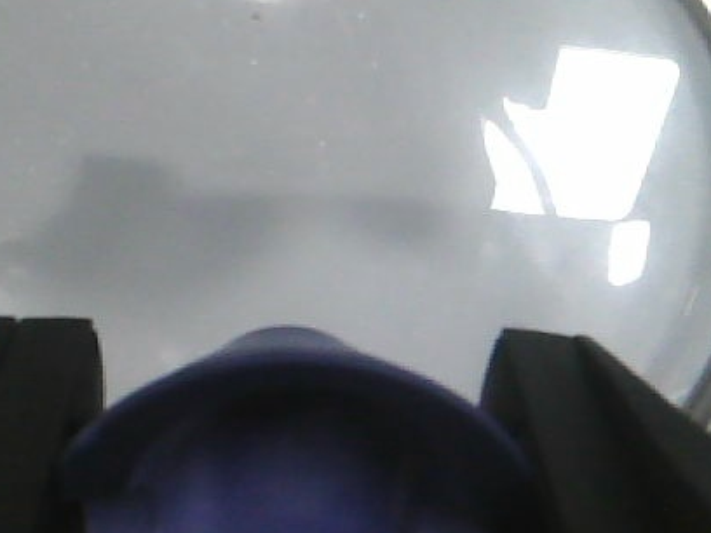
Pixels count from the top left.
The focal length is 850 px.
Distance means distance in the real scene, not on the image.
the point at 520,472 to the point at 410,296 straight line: 75 millimeters
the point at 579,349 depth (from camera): 109 millimeters
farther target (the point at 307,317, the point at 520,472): the point at 307,317
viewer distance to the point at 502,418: 106 millimeters
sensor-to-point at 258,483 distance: 94 millimeters
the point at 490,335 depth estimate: 169 millimeters
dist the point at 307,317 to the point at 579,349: 66 millimeters
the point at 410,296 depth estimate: 164 millimeters
